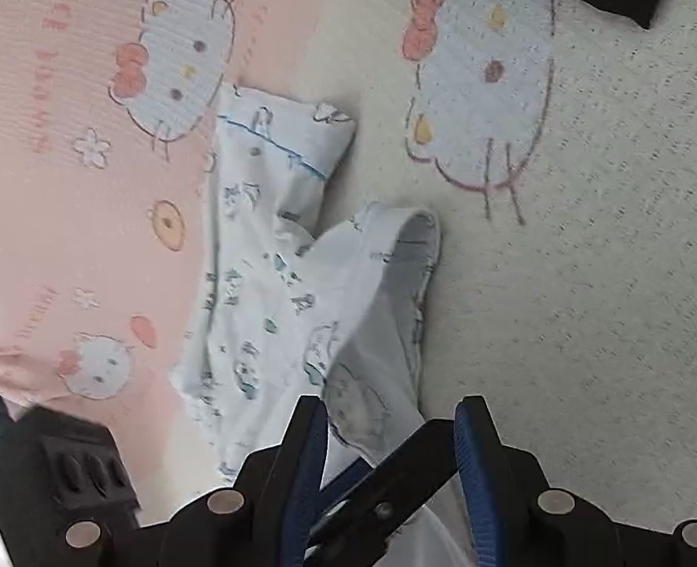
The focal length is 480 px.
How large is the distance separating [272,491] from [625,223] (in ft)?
0.39

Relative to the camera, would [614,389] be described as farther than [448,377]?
No

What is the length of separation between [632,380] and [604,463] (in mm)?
29

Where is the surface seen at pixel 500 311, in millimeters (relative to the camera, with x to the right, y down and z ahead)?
(56, 10, 171)

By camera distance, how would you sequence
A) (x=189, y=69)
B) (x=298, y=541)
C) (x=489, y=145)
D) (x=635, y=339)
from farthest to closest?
1. (x=189, y=69)
2. (x=489, y=145)
3. (x=635, y=339)
4. (x=298, y=541)

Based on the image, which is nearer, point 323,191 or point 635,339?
point 635,339

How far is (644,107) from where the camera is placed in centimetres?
11.9

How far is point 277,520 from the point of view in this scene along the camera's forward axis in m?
0.07

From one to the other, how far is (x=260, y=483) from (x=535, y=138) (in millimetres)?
139

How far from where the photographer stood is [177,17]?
450mm

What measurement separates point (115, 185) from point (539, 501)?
634mm

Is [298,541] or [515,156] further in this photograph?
[515,156]

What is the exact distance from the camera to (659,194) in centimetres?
11.7

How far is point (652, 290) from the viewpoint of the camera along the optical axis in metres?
0.12

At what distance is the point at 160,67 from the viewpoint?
1.580 feet

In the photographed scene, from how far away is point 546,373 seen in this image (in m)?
0.15

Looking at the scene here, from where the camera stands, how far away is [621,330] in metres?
0.13

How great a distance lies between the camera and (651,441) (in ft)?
0.39

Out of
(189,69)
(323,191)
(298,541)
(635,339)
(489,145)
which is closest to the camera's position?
(298,541)

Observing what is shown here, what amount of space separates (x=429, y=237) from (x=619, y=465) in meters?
0.12

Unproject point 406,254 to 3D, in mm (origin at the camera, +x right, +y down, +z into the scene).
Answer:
(24, -12, 203)

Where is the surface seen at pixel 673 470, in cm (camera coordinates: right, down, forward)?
(9.3, 5.5, 11.0)
